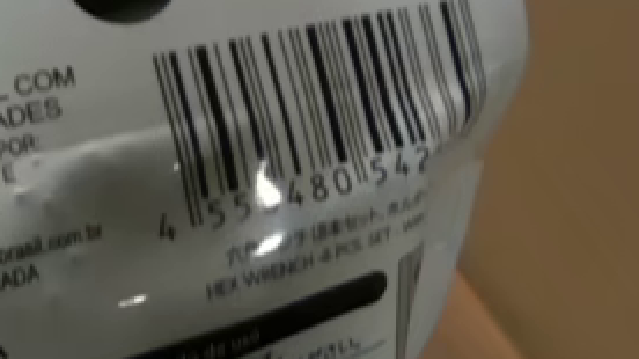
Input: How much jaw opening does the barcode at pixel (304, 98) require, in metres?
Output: roughly 0.013 m
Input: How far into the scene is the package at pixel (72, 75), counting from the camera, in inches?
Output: roughly 2.5 in
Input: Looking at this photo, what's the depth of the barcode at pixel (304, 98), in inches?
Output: roughly 2.7 in
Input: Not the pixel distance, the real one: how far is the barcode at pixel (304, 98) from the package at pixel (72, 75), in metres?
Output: roughly 0.021 m
